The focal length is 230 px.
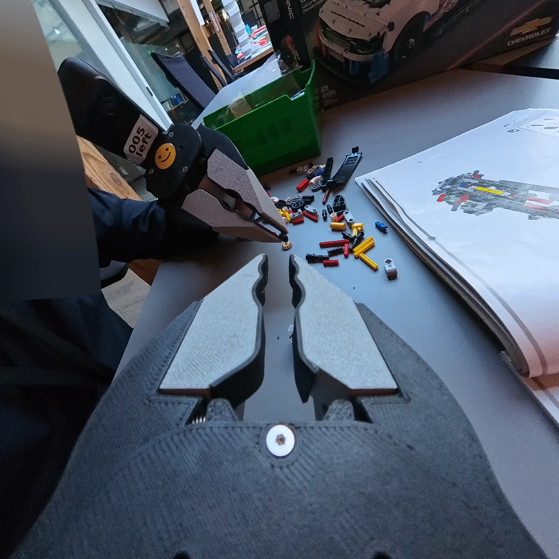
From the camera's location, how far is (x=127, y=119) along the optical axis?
191mm

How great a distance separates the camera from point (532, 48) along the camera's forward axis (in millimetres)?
356

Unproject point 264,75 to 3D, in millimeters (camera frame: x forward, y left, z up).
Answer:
(490, 32, 425)

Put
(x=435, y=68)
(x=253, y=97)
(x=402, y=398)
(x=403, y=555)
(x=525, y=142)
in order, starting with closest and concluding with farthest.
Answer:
(x=403, y=555), (x=402, y=398), (x=525, y=142), (x=435, y=68), (x=253, y=97)

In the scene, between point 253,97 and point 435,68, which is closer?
point 435,68

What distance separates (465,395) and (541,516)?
4.7cm

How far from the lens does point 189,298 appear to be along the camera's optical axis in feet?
0.95

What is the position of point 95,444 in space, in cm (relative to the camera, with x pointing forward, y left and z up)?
(5.2, 4.1, -3.7)

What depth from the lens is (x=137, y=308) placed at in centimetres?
166.3

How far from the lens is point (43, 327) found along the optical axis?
24.6 centimetres

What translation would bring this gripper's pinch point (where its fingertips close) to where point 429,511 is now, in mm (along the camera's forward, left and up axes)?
(-112, -27, -54)

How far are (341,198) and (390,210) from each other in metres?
0.07

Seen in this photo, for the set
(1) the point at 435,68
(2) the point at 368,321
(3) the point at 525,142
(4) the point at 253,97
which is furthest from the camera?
(4) the point at 253,97

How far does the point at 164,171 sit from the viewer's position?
0.23m

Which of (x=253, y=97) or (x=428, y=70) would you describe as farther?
(x=253, y=97)

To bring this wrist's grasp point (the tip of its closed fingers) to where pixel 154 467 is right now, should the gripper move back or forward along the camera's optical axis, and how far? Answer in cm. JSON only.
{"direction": "back", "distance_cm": 10.7}

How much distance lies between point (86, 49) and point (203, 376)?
512.9 cm

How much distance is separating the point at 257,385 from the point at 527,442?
134 mm

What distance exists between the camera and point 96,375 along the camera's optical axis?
0.26 metres

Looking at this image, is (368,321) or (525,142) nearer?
(368,321)

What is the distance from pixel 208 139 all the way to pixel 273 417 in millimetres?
238

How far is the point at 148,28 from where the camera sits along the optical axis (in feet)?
15.41

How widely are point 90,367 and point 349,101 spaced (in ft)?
2.22

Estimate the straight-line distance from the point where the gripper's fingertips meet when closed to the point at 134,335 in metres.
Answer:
0.23

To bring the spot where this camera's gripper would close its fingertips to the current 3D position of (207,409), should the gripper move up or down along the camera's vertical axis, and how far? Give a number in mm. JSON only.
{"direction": "down", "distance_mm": 46}

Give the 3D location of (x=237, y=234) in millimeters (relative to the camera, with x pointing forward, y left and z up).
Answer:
(208, 38, 40)

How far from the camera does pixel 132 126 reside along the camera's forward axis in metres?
0.20
